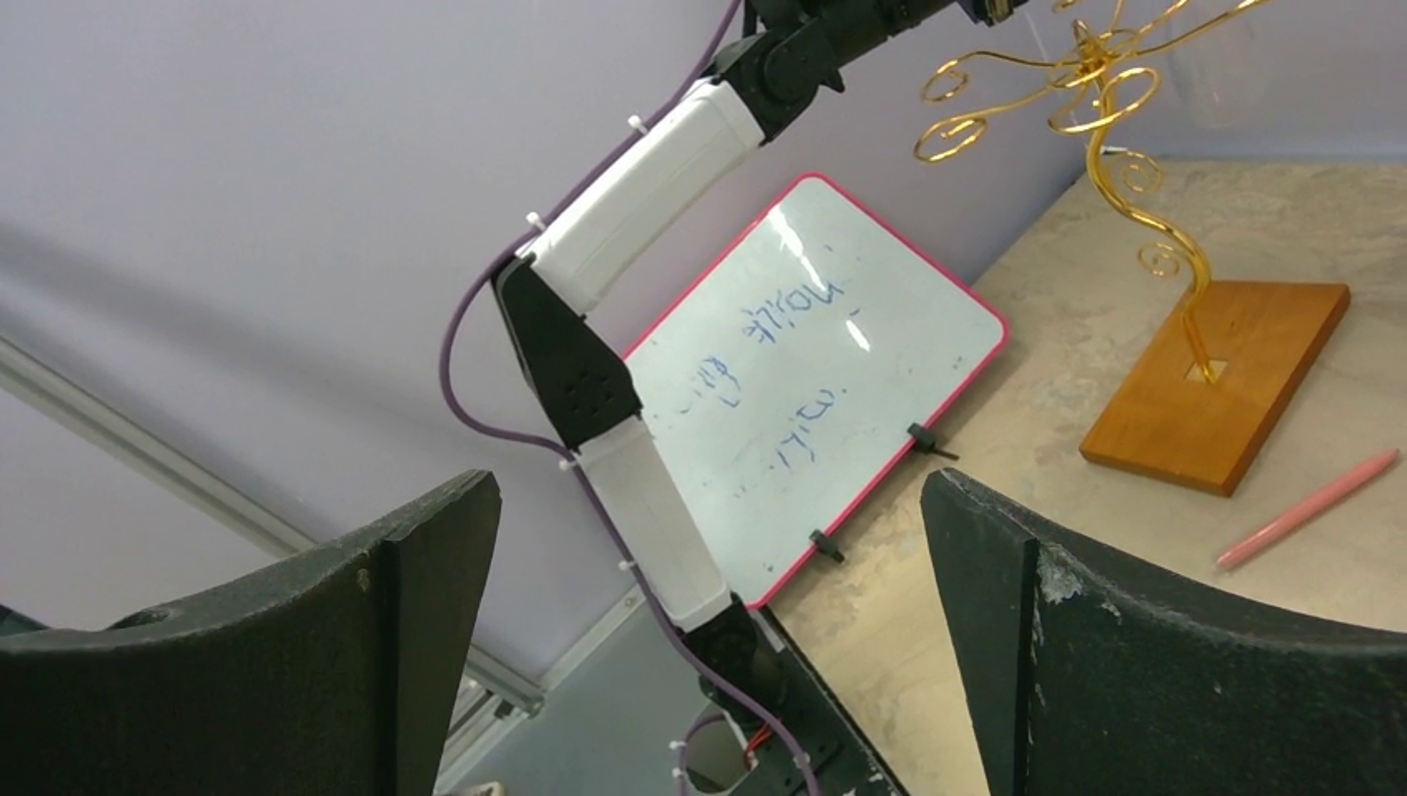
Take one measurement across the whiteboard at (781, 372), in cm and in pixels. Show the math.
True size ≈ 29.4 cm
Edges: (691, 287), (886, 472)
Size in the image = √((886 - 691)² + (472 - 287)²) = 269 px
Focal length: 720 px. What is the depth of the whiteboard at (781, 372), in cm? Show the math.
Distance from the camera = focal length · true size / size in the image = 720 · 29.4 / 269 = 78.7 cm
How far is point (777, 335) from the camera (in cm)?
79.2
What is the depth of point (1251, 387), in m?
0.566
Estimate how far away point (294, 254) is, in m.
0.683
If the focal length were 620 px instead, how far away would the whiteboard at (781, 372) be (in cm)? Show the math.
Distance from the camera = focal length · true size / size in the image = 620 · 29.4 / 269 = 67.8 cm
